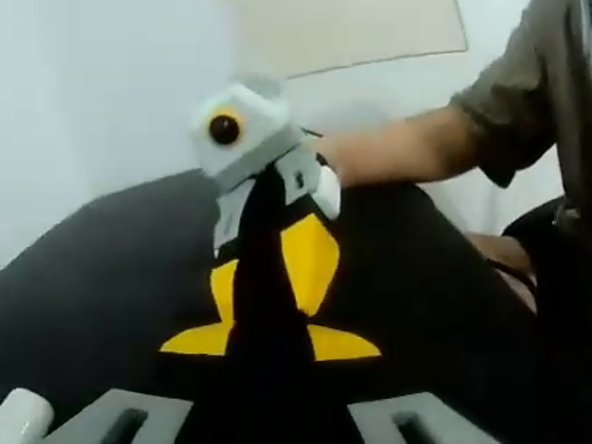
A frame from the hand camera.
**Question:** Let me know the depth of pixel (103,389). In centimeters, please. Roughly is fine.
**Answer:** About 14 cm.

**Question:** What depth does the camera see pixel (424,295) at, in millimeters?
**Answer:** Maybe 171 mm.

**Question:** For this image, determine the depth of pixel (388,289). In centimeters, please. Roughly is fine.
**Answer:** Approximately 19 cm.

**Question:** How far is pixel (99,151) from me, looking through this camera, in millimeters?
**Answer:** 655 mm, roughly.

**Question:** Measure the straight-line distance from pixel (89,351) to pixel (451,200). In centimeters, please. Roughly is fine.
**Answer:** My estimate is 90 cm.

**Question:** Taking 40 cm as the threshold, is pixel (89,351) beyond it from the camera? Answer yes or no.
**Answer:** No.

